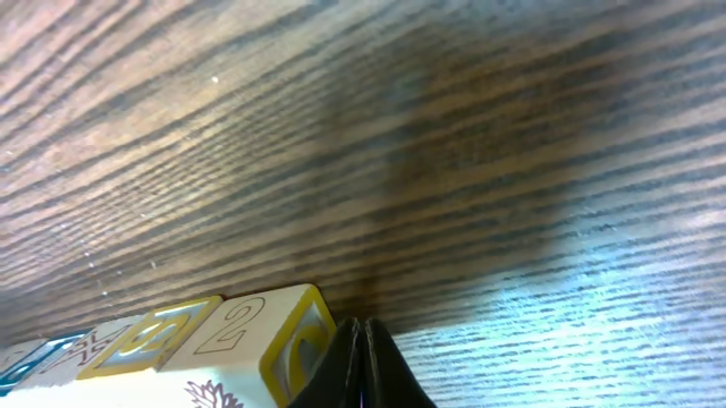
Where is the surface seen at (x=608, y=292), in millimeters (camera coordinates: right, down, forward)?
(54, 20, 79)

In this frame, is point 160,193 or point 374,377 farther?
point 160,193

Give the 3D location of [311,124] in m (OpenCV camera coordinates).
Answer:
(-0.011, -0.017, 0.082)

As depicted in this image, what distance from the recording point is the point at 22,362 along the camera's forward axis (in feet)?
0.41

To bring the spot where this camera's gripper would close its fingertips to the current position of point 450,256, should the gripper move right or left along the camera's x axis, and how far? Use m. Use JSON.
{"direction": "right", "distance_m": 0.021}

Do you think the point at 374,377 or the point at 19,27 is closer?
the point at 374,377

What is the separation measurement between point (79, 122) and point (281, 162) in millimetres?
59

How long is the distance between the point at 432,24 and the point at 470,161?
2.8cm

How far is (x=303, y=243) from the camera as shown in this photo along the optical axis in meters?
0.09

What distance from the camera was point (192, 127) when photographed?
0.09 m

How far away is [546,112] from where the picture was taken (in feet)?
0.23

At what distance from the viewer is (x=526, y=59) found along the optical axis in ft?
0.22

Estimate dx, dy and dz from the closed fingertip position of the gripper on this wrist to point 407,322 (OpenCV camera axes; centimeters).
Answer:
(1.3, -0.4, 0.1)

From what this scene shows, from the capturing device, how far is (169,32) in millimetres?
82

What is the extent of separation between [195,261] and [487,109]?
0.09 m

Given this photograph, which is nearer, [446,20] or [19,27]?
[446,20]

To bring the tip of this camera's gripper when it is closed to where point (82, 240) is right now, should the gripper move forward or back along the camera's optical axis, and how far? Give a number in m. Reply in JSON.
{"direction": "forward", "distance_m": 0.021}

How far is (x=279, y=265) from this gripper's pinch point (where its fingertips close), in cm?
2.8

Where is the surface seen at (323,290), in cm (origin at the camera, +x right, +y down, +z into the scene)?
(-1.0, 2.4, 9.9)

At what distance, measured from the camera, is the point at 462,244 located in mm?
84

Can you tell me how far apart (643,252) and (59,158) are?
149mm

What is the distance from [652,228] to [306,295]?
7.7cm

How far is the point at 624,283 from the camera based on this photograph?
7.8cm

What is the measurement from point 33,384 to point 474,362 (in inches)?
4.83

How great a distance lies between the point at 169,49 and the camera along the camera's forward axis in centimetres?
8.3
